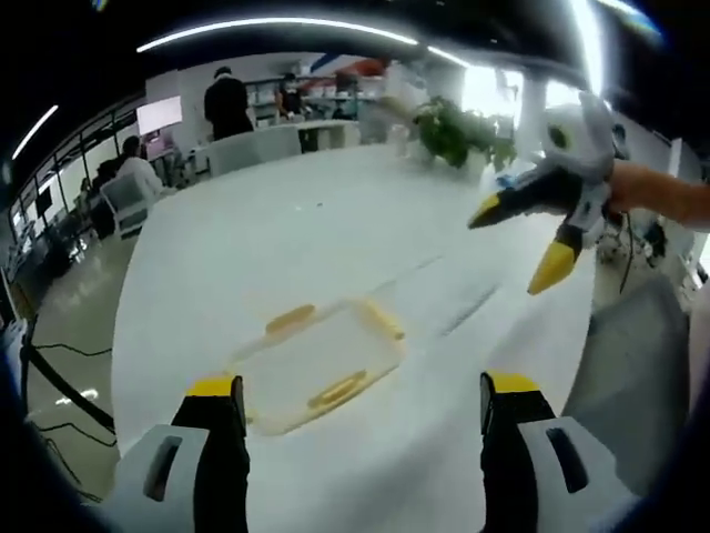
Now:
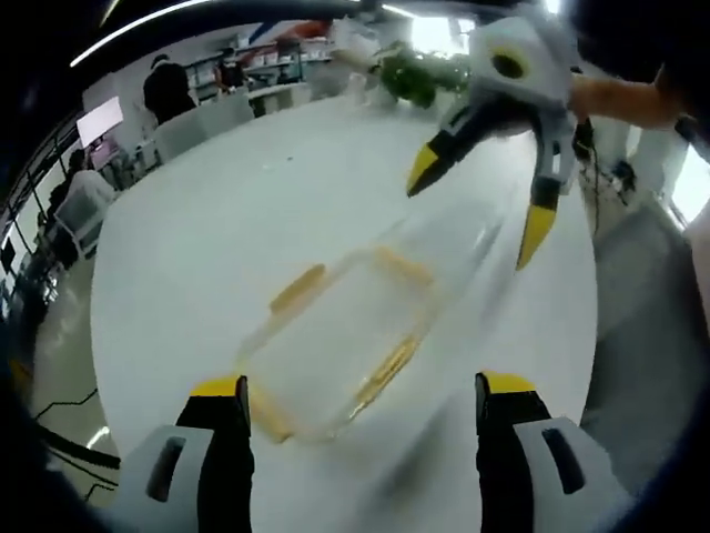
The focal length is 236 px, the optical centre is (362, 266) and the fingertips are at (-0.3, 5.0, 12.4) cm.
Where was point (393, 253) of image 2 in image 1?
[377, 307]
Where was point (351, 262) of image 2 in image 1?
[339, 308]
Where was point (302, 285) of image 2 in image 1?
[290, 319]
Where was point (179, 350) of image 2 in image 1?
[187, 344]
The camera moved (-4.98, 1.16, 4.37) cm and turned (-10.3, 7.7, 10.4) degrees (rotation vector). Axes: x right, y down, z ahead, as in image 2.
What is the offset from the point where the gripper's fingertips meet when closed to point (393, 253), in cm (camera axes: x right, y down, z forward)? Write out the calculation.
In image 1: (377, 307)
Lens distortion: small
Corrected for the turn = (377, 307) rotated by (10.3, -7.7, -10.4) degrees = (349, 264)
Shift in x = 349 - 393 = -44 px
Pixels from centre = 349 - 362 = -13 px
Depth = (focal length * move right - pixels from centre * move ahead) / shift = (236 * (-4.98) - (-13) * 4.37) / (-44) = (-1175.28 - (-56.81)) / (-44) = -1118.47 / (-44) = 25.4 cm
Right of the camera = (x - centre x) * depth / focal length = (393 - 362) * 25.4 / 236 = 3.3 cm
Down from the camera = (y - centre y) * depth / focal length = (253 - 266) * 25.4 / 236 = -1.4 cm
Offset = (right, down, depth) - fingertips = (3.3, -1.4, 25.4) - (-0.3, 5.0, 12.4) = (3.6, -6.4, 13.0) cm
Between the fingers? no
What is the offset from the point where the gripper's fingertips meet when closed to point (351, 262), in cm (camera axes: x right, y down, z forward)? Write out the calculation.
In image 1: (339, 308)
Lens distortion: small
Corrected for the turn = (339, 308) rotated by (10.3, -7.7, -10.4) degrees = (311, 272)
Shift in x = 311 - 351 = -40 px
Pixels from centre = 311 - 362 = -51 px
Depth = (focal length * move right - pixels from centre * move ahead) / shift = (236 * (-4.98) - (-51) * 4.37) / (-40) = (-1175.28 - (-222.87)) / (-40) = -952.41 / (-40) = 23.8 cm
Right of the camera = (x - centre x) * depth / focal length = (351 - 362) * 23.8 / 236 = -1.1 cm
Down from the camera = (y - centre y) * depth / focal length = (262 - 266) * 23.8 / 236 = -0.4 cm
Offset = (right, down, depth) - fingertips = (-1.1, -0.4, 23.8) - (-0.3, 5.0, 12.4) = (-0.8, -5.4, 11.4) cm
Between the fingers? no
